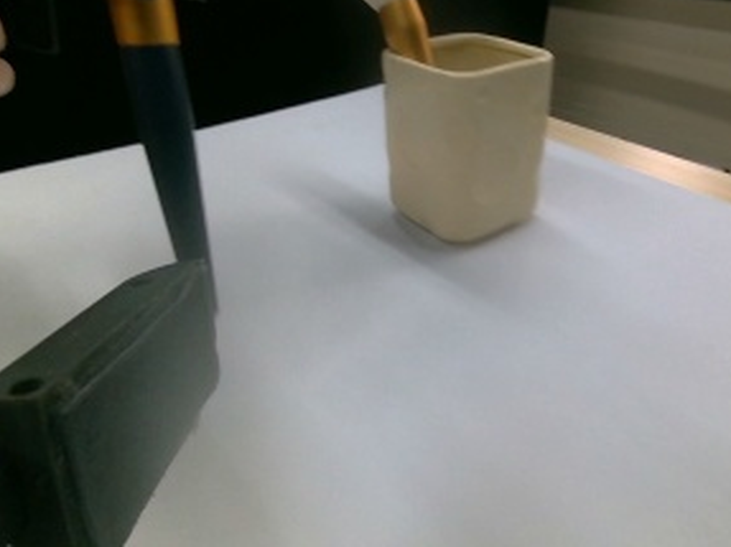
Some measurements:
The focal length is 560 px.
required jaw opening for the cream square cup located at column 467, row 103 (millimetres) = 93
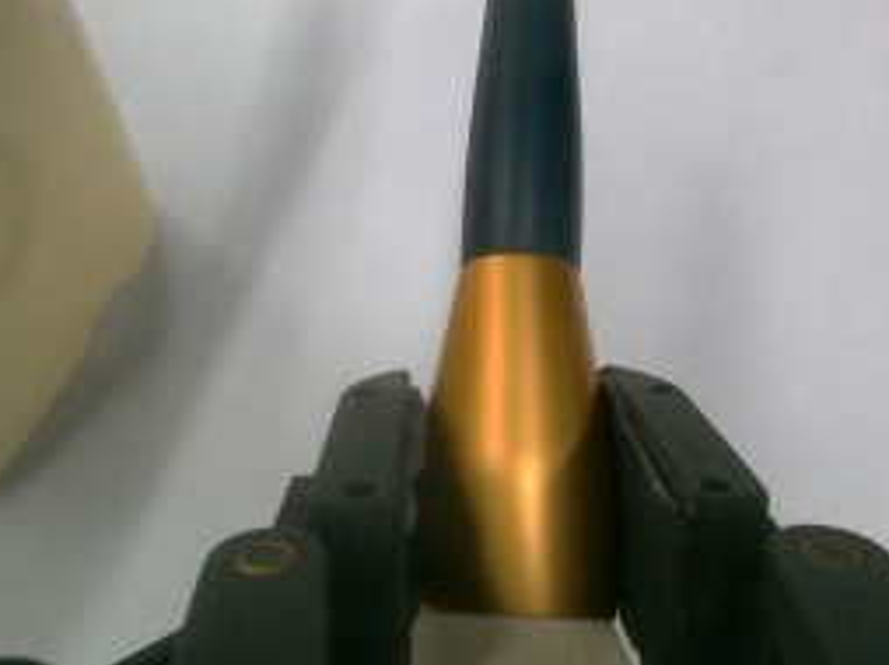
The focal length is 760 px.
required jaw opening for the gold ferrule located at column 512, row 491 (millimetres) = 20
